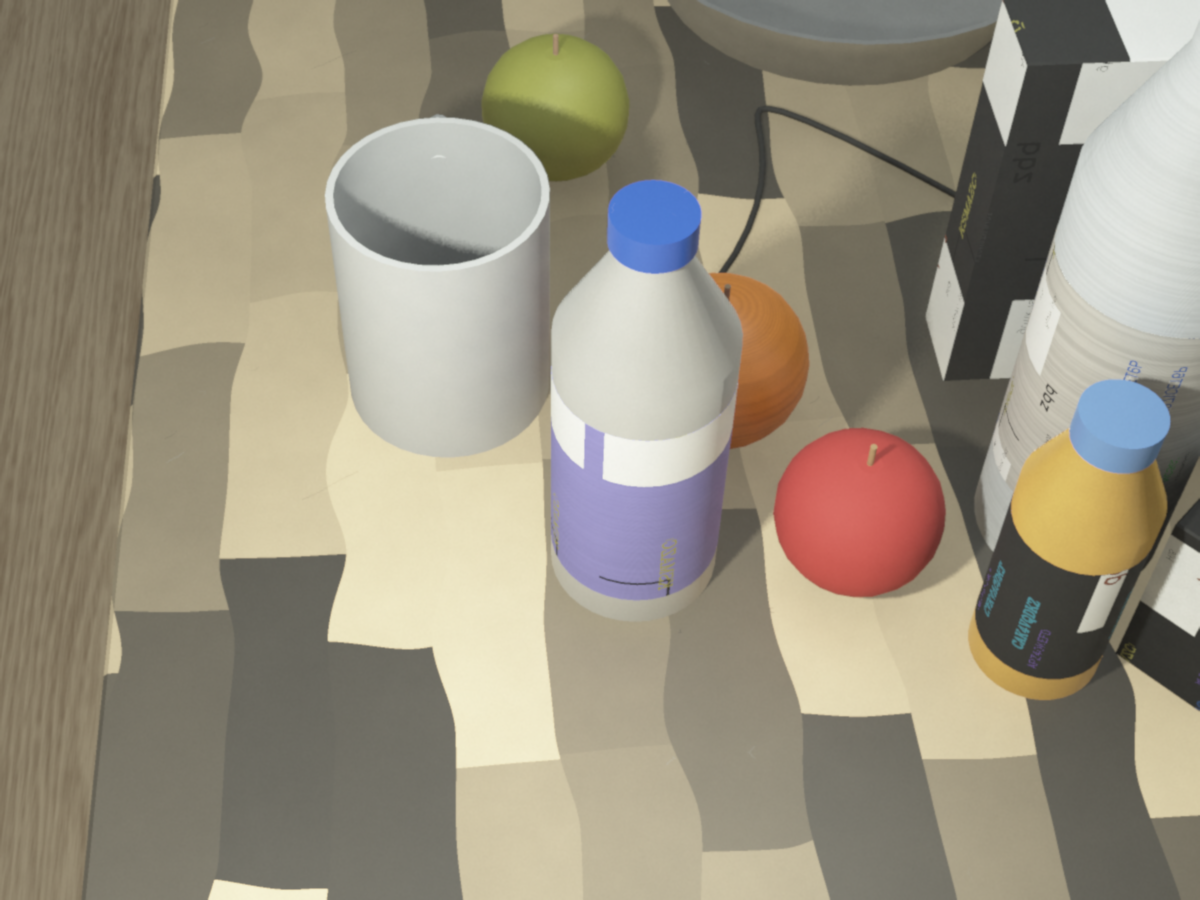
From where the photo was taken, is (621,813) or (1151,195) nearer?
(1151,195)

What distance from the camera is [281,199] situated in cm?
83.8

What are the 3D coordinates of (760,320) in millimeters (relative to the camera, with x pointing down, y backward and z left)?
(-52, -705, -64)

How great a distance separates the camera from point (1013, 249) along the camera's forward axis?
0.713 metres

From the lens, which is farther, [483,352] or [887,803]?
[483,352]

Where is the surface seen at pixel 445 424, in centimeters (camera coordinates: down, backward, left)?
(-1.0, -72.5, 6.3)

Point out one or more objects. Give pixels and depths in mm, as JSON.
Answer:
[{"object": "bottle", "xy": [1073, 544], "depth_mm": 600}]

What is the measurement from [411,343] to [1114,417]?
0.877 ft

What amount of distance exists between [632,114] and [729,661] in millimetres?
321

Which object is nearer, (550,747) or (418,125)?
(550,747)

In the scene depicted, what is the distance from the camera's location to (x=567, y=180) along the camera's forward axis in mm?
839

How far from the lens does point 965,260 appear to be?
731 mm

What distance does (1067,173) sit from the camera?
0.683m

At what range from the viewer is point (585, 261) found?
81.7 cm

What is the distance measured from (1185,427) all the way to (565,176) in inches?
12.70

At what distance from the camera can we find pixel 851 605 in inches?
27.56

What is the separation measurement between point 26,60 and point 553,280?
1.377 metres

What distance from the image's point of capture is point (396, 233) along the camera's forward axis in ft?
2.451
